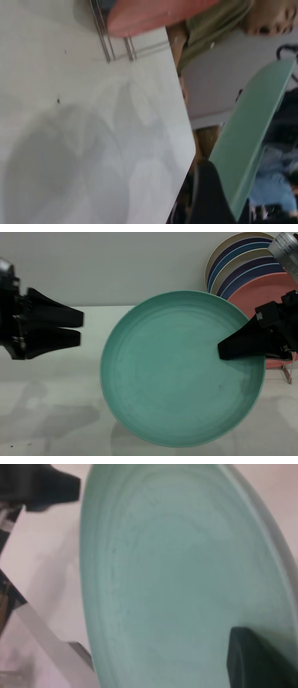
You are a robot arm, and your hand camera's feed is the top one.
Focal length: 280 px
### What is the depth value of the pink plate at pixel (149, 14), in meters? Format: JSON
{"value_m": 0.371}

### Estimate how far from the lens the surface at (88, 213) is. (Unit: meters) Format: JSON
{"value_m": 0.312}

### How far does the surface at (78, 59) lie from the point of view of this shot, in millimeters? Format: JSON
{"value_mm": 347}

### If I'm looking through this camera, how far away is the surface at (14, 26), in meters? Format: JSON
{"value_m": 0.263}

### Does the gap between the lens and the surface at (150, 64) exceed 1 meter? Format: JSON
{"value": false}

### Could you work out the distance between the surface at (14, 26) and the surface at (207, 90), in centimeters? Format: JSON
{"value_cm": 134.5}

